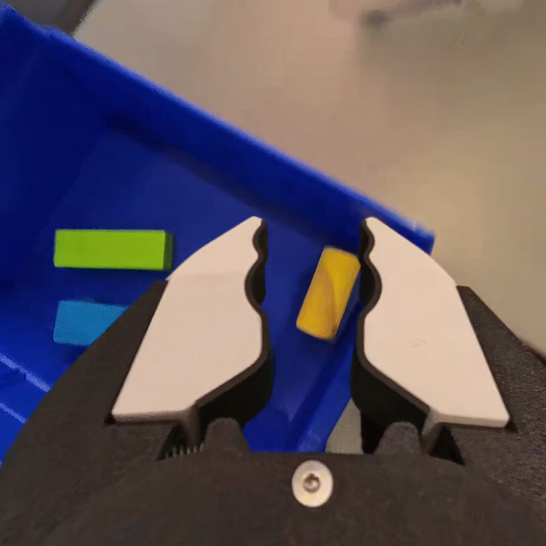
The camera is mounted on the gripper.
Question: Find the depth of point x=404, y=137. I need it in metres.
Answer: 0.256 m.

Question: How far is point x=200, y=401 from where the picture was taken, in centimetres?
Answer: 6.8 cm.

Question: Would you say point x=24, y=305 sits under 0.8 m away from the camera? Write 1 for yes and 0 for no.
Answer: 1

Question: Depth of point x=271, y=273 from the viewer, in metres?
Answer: 0.277 m.

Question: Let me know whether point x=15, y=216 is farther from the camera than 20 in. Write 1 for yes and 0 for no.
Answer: 0

